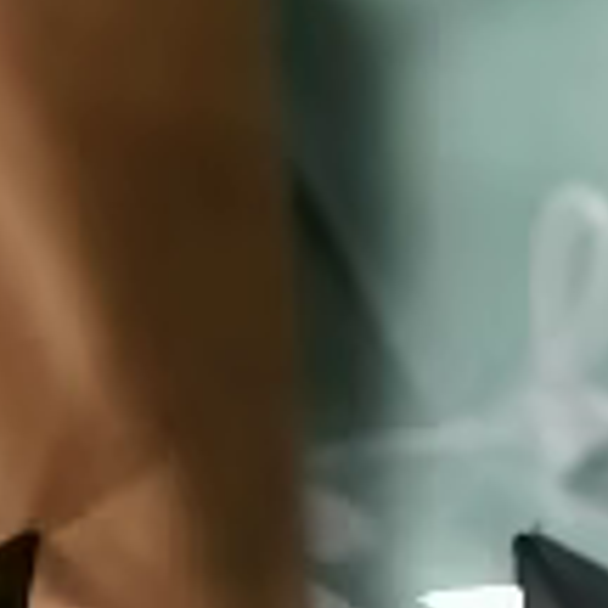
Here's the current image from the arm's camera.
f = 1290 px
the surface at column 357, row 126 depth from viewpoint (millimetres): 170
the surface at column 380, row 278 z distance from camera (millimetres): 180
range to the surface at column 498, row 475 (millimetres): 183
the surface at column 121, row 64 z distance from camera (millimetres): 156
